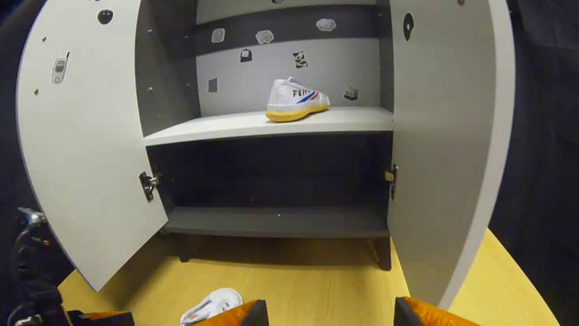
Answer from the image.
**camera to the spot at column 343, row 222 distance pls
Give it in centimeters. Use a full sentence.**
Along the camera's viewing axis, the spot at column 343, row 222 is 47.0 centimeters out.

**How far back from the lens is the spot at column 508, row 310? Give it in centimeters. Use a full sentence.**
From the lens, the spot at column 508, row 310 is about 25.8 centimeters away.

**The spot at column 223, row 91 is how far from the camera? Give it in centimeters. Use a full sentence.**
From the lens, the spot at column 223, row 91 is about 66.1 centimeters away.

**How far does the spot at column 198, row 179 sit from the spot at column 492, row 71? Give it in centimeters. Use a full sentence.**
The spot at column 492, row 71 and the spot at column 198, row 179 are 72.5 centimeters apart.

